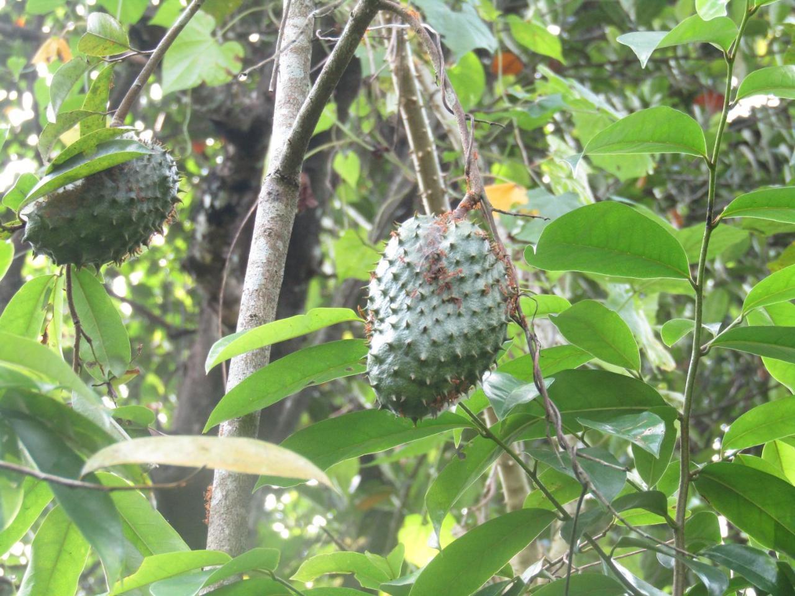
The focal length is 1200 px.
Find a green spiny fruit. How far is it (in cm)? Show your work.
Pixel: (434, 314)
Edges: (412, 417), (454, 220)
Apparent span = √((454 - 412)² + (417 - 220)²) = 201 px
Physical span ≈ 15.0 cm
Depth = focal length · physical span / apparent span = 1200 · 15.0 / 201 = 89.6 cm
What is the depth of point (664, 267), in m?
0.925
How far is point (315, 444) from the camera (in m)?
0.927
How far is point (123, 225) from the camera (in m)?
1.046
